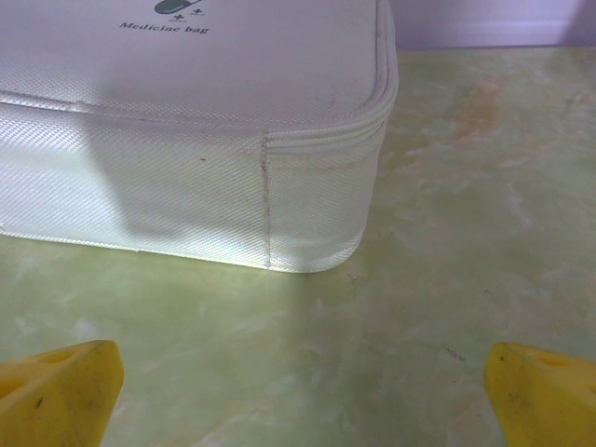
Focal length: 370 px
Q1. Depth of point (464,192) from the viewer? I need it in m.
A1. 0.252 m.

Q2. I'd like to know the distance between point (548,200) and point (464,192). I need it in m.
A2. 0.057 m.

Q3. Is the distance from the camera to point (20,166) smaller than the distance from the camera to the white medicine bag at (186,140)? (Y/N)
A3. N.

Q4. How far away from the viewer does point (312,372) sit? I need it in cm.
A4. 16.5 cm.

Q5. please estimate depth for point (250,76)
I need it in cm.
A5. 16.2 cm.

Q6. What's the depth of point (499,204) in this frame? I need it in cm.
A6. 24.5 cm.

